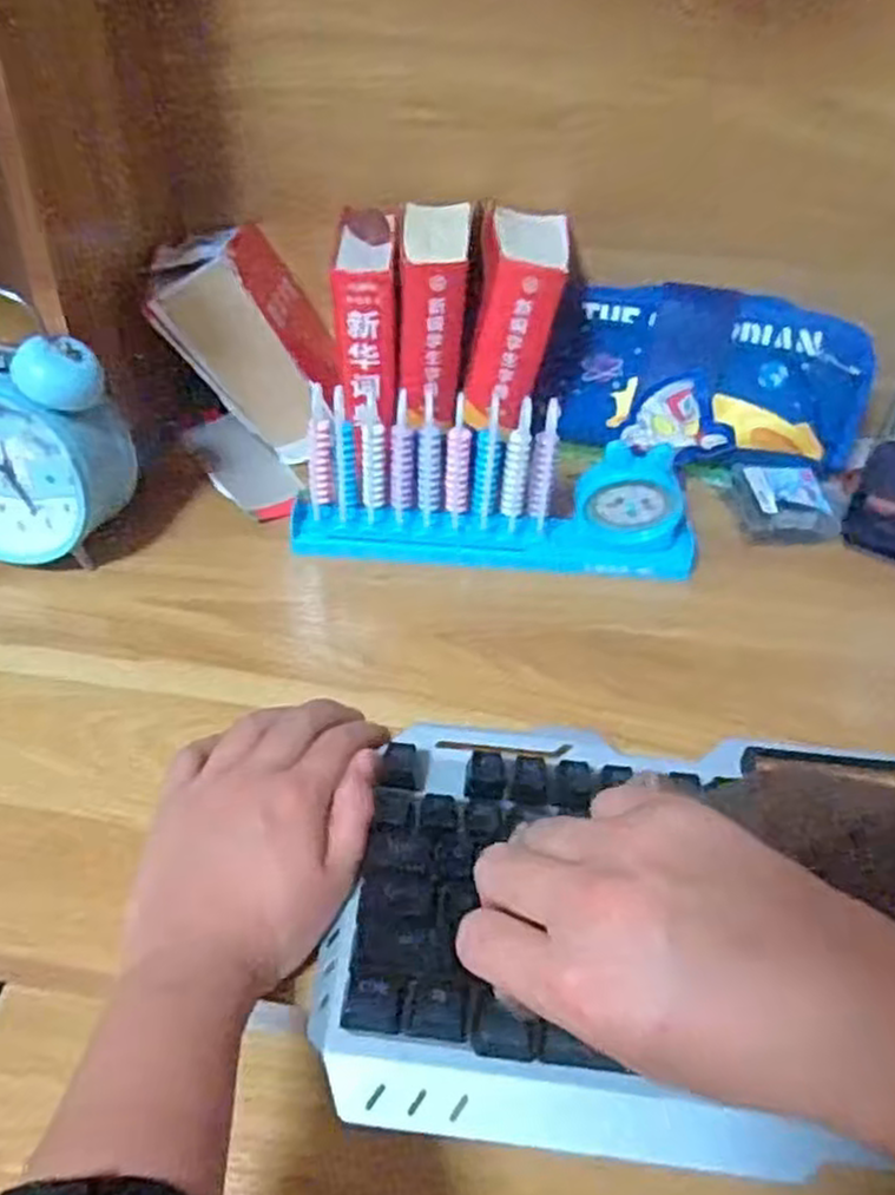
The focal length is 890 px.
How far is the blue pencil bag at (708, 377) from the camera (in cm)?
60.0
